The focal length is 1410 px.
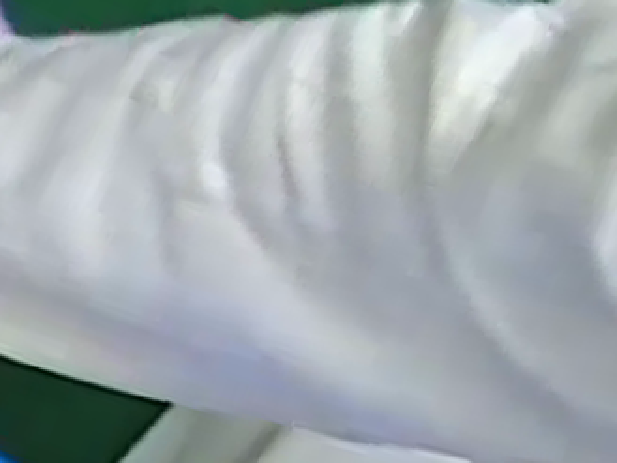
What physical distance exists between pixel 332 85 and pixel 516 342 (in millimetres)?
81

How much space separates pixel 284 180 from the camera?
372 millimetres

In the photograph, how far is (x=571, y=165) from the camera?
32.5 cm

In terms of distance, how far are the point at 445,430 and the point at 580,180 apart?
0.104m

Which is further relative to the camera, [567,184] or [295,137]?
[295,137]

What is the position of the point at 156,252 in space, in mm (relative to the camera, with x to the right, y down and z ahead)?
(-42, 6, 398)

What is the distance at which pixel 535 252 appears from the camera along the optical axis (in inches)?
13.24

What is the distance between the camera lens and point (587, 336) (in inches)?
13.58

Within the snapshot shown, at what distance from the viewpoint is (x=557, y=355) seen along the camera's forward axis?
0.355 meters

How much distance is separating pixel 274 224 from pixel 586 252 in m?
0.090

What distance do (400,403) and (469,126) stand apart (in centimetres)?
9.3

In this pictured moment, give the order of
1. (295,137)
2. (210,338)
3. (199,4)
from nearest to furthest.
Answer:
(295,137) < (210,338) < (199,4)

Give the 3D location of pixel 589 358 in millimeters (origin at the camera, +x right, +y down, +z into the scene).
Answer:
(71, 32, 351)

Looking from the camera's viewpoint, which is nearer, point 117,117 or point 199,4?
point 117,117

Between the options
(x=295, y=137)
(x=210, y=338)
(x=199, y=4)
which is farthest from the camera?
(x=199, y=4)

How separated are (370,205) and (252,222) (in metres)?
0.040

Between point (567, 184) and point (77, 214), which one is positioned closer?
point (567, 184)

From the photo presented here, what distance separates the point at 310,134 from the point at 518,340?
0.246 feet

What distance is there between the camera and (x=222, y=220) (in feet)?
1.258

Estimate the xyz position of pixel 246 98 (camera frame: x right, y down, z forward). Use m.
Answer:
(-0.016, -0.035, 0.374)

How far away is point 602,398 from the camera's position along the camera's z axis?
1.181 ft

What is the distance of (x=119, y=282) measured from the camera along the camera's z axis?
0.406 meters

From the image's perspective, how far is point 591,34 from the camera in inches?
13.69
